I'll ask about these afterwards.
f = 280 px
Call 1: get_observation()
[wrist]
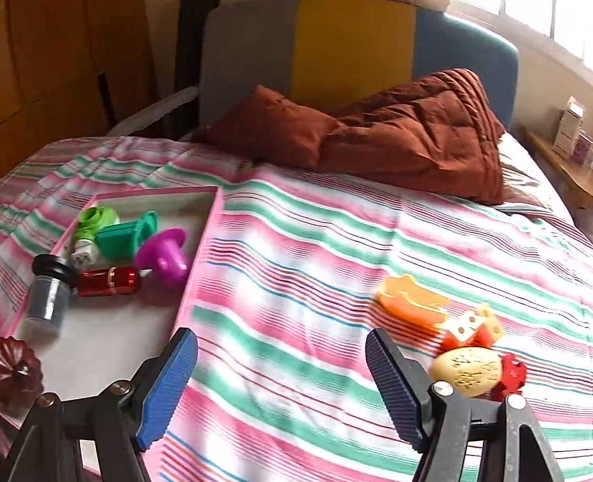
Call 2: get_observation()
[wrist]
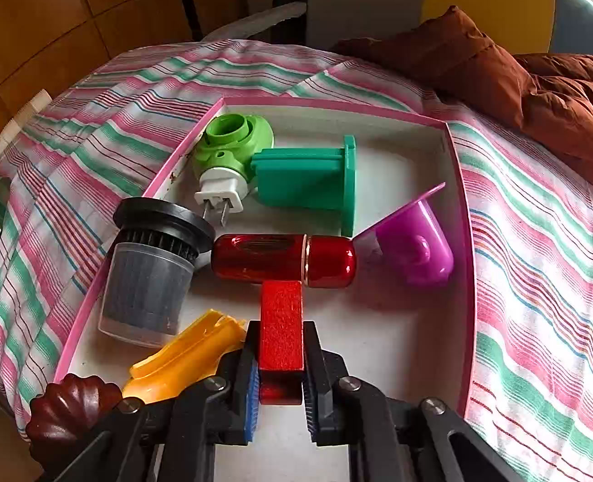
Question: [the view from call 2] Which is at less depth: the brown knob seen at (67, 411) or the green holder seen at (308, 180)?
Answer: Closer: the brown knob

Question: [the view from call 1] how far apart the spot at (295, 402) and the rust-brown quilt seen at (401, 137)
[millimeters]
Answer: About 351 millimeters, straight-line.

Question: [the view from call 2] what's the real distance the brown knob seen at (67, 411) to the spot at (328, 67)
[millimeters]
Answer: My estimate is 386 millimeters.

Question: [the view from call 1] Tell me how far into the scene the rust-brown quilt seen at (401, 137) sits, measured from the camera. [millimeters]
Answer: Looks like 358 millimeters.

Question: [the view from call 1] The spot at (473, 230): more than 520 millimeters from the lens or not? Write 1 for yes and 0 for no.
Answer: 0

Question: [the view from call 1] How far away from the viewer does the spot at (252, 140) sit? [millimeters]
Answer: It's roughly 392 millimeters from the lens.

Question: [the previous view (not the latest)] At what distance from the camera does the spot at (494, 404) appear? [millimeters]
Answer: I'd say 62 millimeters.

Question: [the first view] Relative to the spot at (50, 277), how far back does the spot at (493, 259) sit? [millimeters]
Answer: 108 millimeters.

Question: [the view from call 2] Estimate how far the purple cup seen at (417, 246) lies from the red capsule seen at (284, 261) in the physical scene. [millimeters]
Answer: The distance is about 62 millimeters.

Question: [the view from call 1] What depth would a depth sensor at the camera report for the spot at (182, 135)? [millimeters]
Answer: Estimated at 1057 millimeters.

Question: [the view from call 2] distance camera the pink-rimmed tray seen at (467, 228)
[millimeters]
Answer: 130 millimeters.

